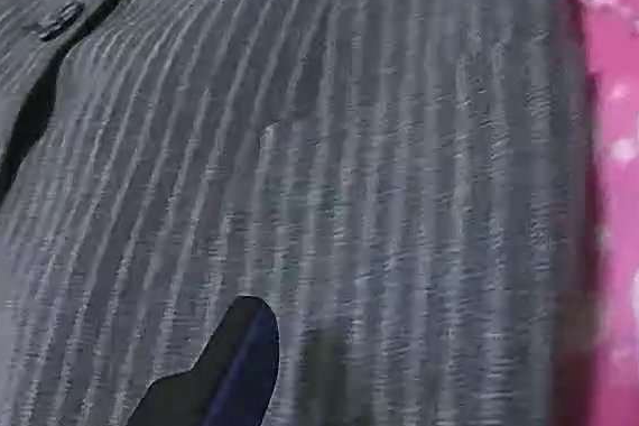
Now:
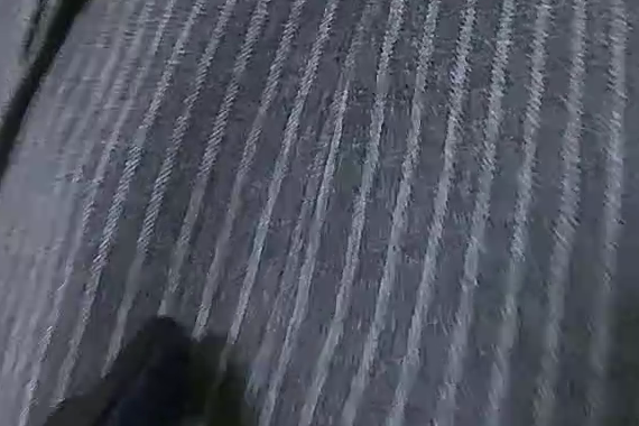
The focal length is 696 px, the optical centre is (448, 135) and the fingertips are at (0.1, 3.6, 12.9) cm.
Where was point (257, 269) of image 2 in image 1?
[163, 361]
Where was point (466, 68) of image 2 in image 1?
[320, 193]
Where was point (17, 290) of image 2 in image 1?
out of view
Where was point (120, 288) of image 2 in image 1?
[56, 381]
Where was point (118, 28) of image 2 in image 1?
[54, 172]
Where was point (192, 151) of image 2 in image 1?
[111, 270]
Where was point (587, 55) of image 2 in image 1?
[408, 176]
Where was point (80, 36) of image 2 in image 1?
[24, 179]
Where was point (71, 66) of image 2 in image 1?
[18, 205]
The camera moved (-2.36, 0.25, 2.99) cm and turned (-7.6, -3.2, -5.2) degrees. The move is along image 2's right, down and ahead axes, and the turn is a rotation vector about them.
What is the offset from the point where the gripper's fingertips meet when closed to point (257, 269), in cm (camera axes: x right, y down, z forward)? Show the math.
In image 1: (163, 361)
Lens distortion: too large to triangulate
Depth by eye ≈ 11.3 cm
Right of the camera ≈ -3.2 cm
Down from the camera ≈ 2.3 cm
From the fingertips = (right, down, depth) - fingertips = (-3.2, 2.3, 11.3) - (0.1, 3.6, 12.9) = (-3.3, -1.3, -1.6) cm
Between the fingers? maybe
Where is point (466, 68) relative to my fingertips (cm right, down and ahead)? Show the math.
In image 1: (320, 193)
Lens distortion: small
Without the rotation = (320, 193) rotated by (7.6, 3.2, 5.2) degrees = (359, 91)
Disparity in x = 359 - 466 = -107 px
Pixels from centre = 359 - 448 = -89 px
Depth = (focal length · move right - pixels from centre · move ahead) / disparity = (696 · (-2.36) - (-89) · 2.99) / (-107) = (-1642.56 - (-266.11)) / (-107) = -1376.45 / (-107) = 12.9 cm
Right of the camera = (x - centre x) · depth / focal length = (466 - 448) · 12.9 / 696 = 0.3 cm
Down from the camera = (y - centre y) · depth / focal length = (68 - 135) · 12.9 / 696 = -1.2 cm
From the fingertips = (right, down, depth) - fingertips = (0.3, -1.2, 12.9) - (0.1, 3.6, 12.9) = (0.2, -4.8, 0.0) cm
Between the fingers? no
